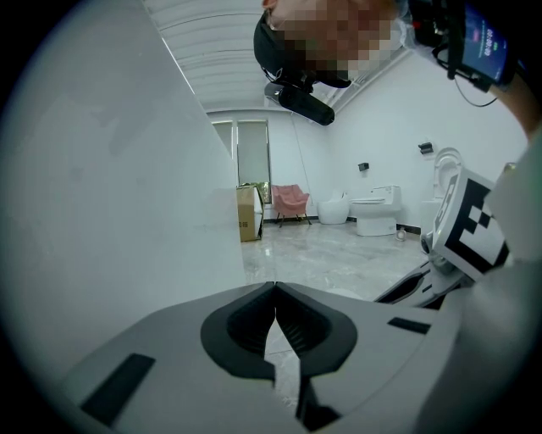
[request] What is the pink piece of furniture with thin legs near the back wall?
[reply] Chair
[request] Would you say the white toilet at 378,213 or the spot at pixel 312,253 is farther from the camera?
[reply] white toilet at 378,213
[request] Quick one: depth of the spot at pixel 265,199 (feet)? Leave out the unit.
[reply] 9.9
[request] How far does the white toilet at 378,213 sit from the spot at pixel 274,198 (feet)? Leave out the unit.
[reply] 5.6
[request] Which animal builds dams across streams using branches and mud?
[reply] The beaver builds dams from branches and mud.
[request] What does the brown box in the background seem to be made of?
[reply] It seems to be made of cardboard.
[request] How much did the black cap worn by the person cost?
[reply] The photo can't tell us how much the cap cost.
